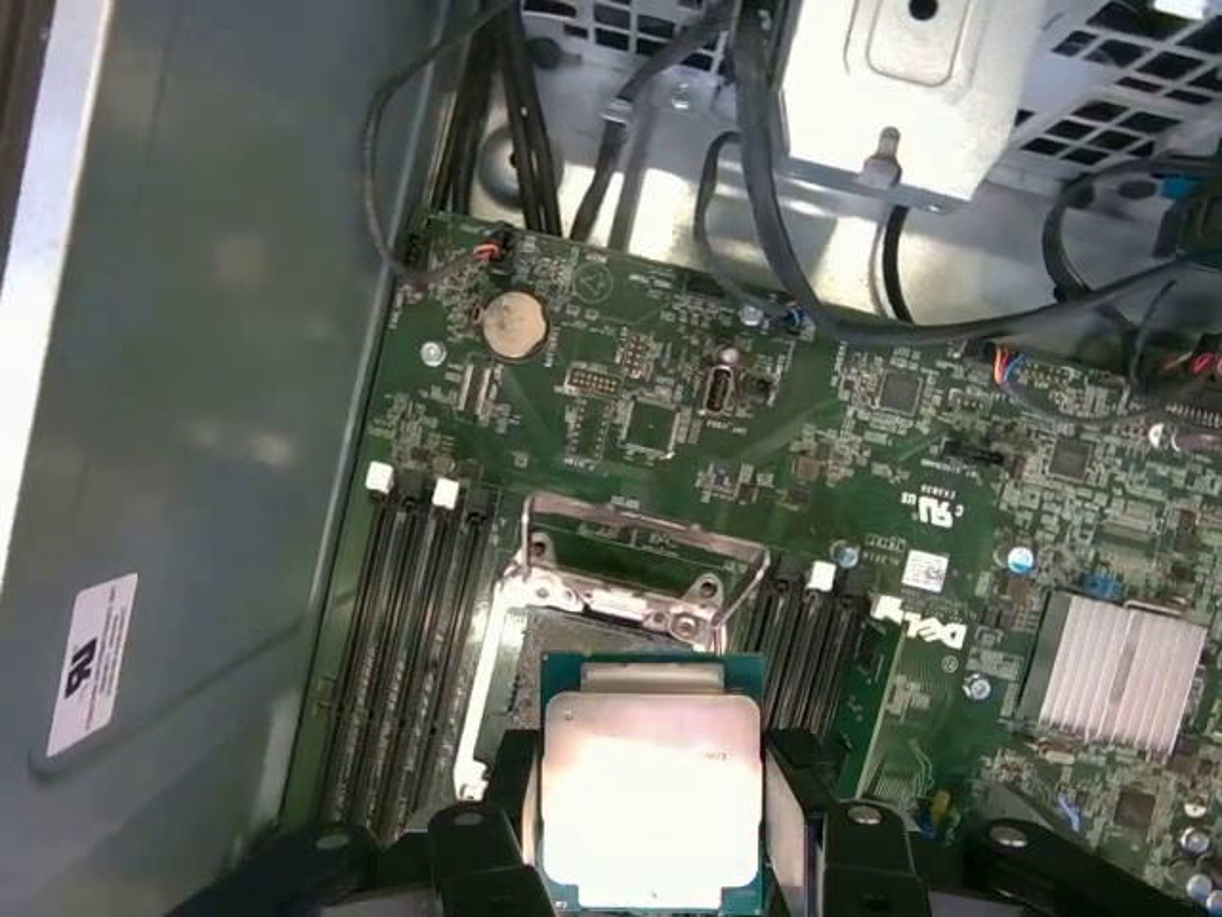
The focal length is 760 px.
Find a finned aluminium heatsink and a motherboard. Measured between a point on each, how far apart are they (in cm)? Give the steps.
Finned aluminium heatsink: at (1114, 669), depth ≈ 23.2 cm
Motherboard: at (974, 583), depth ≈ 24.3 cm
Offset across the image ≈ 4.6 cm
Depth offset = 24.3 − 23.2 = 1.1 cm
Straight-line distance = √(offset across the image² + depth offset²) = √(4.6² + 1.1²) = 4.7 cm
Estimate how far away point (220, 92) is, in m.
0.131
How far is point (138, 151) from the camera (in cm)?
11.4
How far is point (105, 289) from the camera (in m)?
0.113
